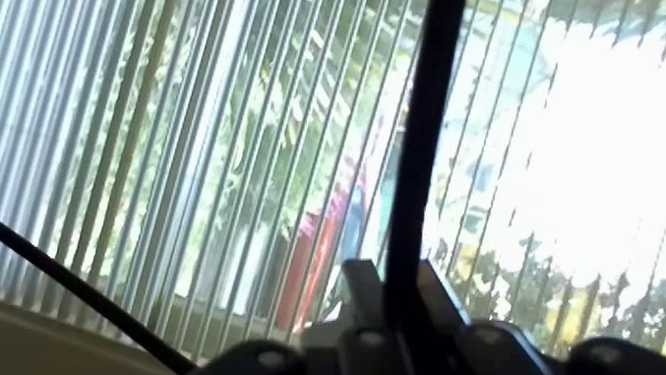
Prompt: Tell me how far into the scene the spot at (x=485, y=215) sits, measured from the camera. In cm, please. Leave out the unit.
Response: 70.1

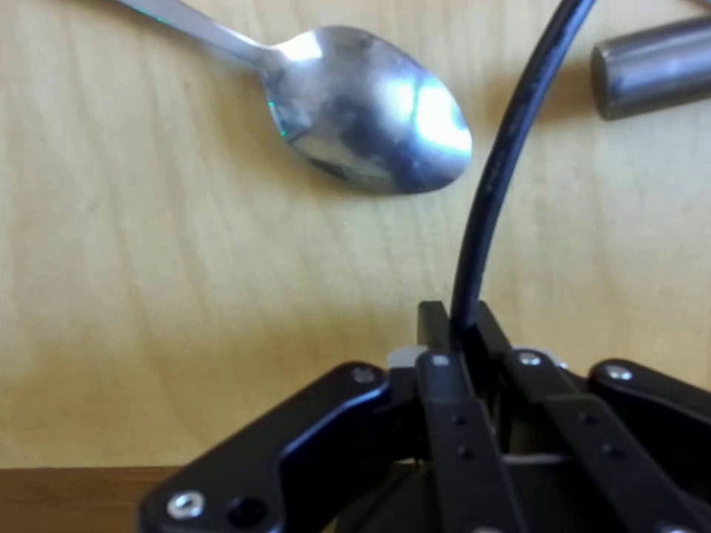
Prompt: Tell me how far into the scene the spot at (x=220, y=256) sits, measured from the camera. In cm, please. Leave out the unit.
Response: 18.7

